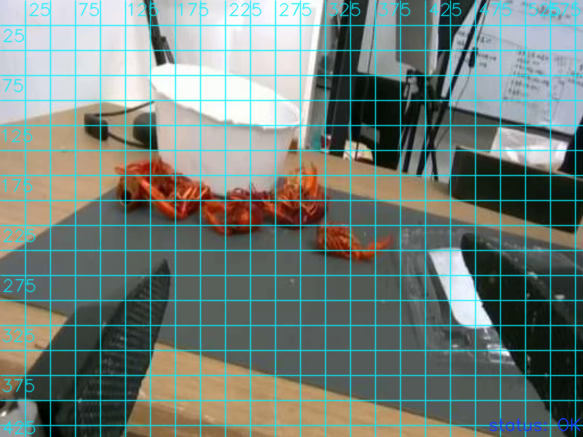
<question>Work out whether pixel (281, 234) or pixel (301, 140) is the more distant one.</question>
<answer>Pixel (301, 140) is the more distant one.</answer>
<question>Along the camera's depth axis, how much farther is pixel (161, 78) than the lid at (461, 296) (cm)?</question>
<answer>by 17.8 centimeters</answer>
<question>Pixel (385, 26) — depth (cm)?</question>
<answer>Around 258.5 centimeters.</answer>
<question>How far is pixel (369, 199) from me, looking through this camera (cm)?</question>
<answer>Approximately 60.9 centimeters.</answer>
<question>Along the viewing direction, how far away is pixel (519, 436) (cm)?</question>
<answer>24.6 centimeters, roughly.</answer>
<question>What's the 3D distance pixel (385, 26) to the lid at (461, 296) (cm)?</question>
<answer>It's about 254.9 centimeters.</answer>
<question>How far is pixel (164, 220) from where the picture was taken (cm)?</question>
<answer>Pixel (164, 220) sits about 40.3 centimeters away.</answer>
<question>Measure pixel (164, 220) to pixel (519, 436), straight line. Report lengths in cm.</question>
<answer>The distance is about 36.1 centimeters.</answer>
